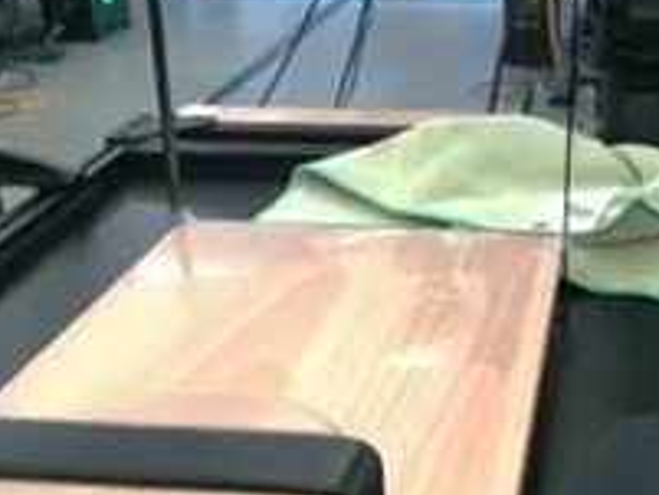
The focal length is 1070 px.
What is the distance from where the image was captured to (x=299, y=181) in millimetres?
705

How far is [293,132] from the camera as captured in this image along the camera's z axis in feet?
2.616

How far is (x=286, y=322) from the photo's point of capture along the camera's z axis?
469 mm

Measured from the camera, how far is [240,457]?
0.409ft

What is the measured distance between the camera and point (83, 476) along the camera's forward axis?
0.126 m

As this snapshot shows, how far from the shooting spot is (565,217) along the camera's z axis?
1.881ft

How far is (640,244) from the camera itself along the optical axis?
0.566 meters

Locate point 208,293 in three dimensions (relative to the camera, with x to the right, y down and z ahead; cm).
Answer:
(-5.1, 2.1, 50.1)

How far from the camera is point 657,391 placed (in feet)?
1.486

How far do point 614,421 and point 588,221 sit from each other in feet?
0.536

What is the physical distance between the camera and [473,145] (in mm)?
688

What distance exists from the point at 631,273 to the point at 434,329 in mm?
152

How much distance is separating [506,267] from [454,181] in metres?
0.168

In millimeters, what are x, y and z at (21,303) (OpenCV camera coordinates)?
(-153, 29, 594)

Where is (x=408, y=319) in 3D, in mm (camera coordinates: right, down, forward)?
(35, 31, 463)
